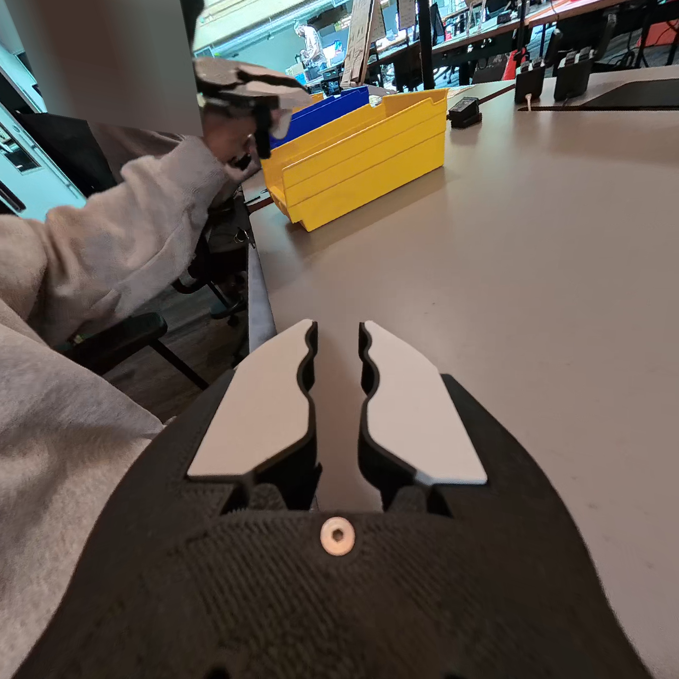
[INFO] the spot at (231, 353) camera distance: 155 centimeters
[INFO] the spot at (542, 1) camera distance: 193 centimeters
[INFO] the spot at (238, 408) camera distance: 8 centimeters
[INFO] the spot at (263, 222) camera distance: 60 centimeters
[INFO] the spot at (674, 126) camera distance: 34 centimeters
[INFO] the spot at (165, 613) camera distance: 4 centimeters
